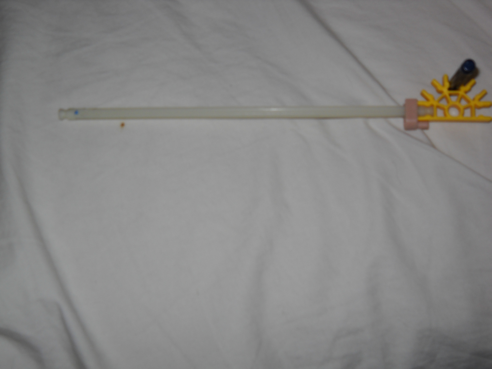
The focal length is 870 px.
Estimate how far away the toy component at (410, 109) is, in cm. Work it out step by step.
Endpoints: (63, 118), (476, 69)
Real size: about 19.9 cm
Size in the image = sqrt((476 - 63)^2 + (118 - 69)^2) = 416 px
Distance = focal length * real size / size in the image = 870 * 19.9 / 416 = 41.6 cm
